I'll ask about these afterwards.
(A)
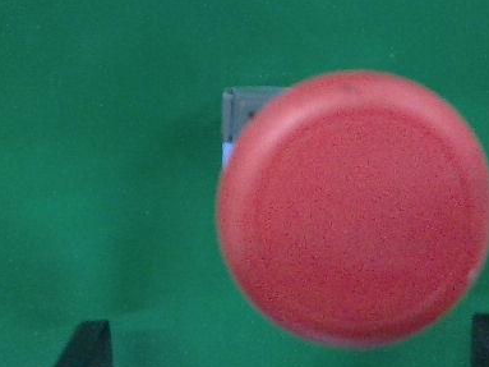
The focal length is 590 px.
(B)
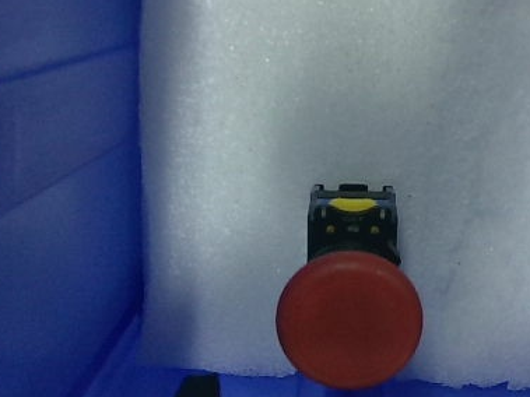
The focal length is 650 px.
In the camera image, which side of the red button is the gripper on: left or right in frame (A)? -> left
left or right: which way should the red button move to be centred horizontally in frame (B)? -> left
